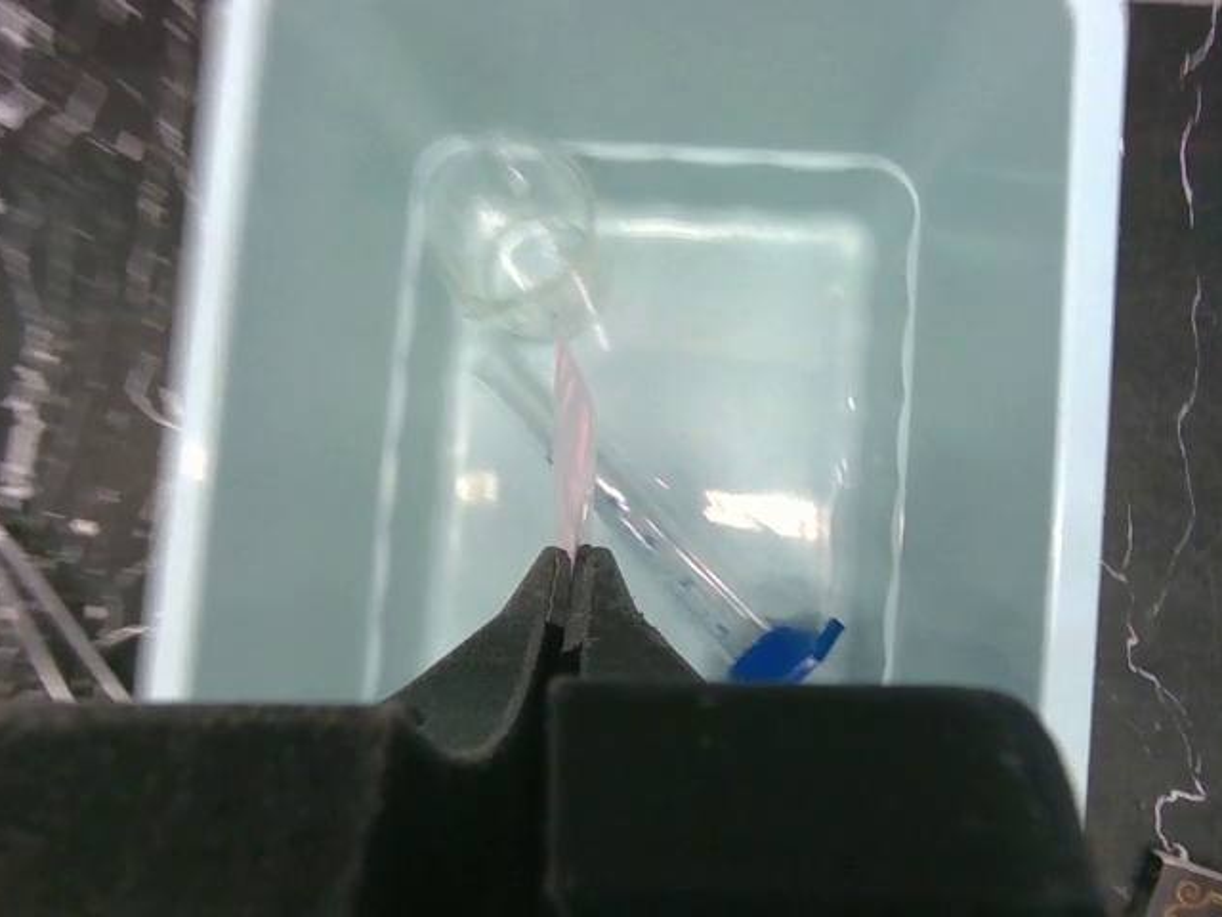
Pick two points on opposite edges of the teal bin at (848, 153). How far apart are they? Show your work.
Actual span ~ 21.5 cm
Opposite edges: (181, 313), (1105, 394)
Span in the image = sqrt((1105 - 181)**2 + (394 - 313)**2) = 928 px
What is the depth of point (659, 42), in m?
0.237
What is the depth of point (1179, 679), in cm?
31.1
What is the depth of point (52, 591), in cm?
34.8
